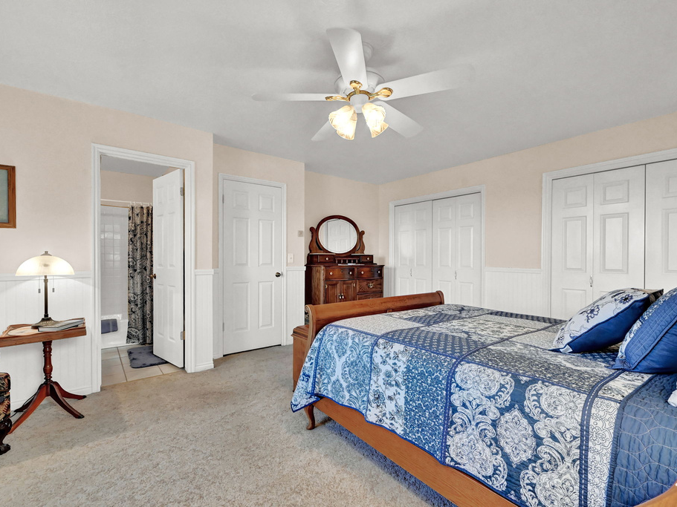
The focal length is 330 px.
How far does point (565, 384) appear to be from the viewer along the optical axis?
1202 mm

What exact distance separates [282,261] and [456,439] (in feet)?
10.4

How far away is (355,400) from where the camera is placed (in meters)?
1.82

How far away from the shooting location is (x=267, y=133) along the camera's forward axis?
3355mm

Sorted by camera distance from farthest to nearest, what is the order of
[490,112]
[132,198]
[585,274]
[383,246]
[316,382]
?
[383,246] → [132,198] → [585,274] → [490,112] → [316,382]

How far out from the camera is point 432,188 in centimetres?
496

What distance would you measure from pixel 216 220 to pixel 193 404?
194cm

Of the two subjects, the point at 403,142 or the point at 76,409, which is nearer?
the point at 76,409

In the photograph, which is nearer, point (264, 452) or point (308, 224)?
point (264, 452)

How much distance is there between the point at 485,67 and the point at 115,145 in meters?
2.96

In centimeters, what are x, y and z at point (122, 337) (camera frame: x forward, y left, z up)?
(429, 284, -110)

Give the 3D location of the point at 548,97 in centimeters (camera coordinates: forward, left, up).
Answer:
(266, -163, 122)

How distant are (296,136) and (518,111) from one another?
2047mm

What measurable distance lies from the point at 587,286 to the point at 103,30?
453 cm

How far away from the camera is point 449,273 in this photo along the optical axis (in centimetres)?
482

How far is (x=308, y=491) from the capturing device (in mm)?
1620

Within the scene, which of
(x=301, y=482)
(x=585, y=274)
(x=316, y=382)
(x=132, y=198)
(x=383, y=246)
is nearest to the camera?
(x=301, y=482)

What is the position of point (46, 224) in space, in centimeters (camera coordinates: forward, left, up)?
(251, 226, 23)

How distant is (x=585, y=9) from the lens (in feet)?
5.66

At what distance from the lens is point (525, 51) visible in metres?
2.07

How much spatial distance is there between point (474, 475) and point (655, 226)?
3179mm

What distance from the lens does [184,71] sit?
2.24 metres

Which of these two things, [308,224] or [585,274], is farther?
[308,224]
